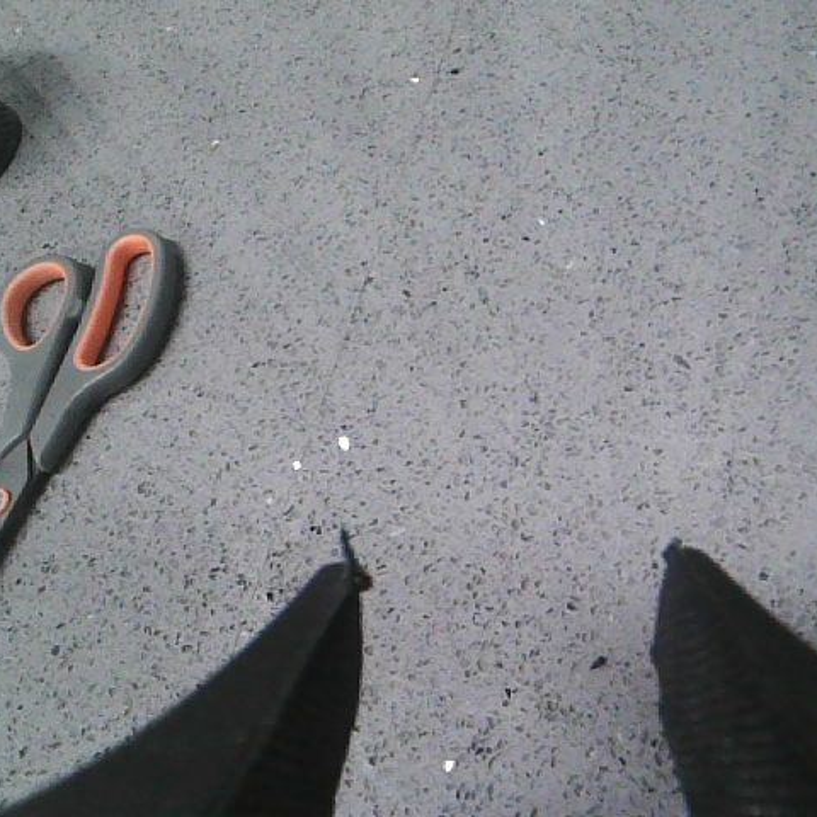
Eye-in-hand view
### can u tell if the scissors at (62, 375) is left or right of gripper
left

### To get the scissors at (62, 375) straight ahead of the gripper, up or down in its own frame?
down

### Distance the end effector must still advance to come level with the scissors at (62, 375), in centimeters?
20.0 centimeters

